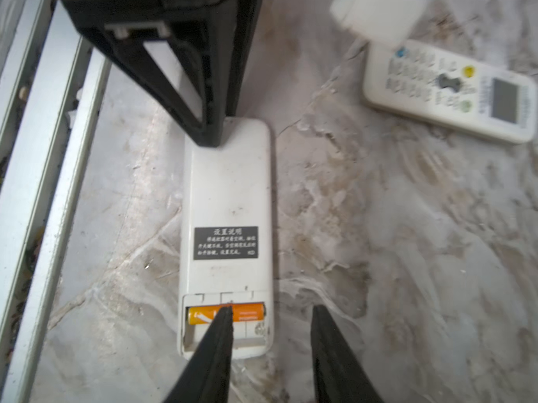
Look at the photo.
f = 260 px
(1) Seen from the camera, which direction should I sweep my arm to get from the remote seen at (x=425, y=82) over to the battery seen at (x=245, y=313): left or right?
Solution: left
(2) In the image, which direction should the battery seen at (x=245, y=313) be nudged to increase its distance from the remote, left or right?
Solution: left
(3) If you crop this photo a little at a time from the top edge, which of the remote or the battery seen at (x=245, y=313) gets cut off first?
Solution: the remote
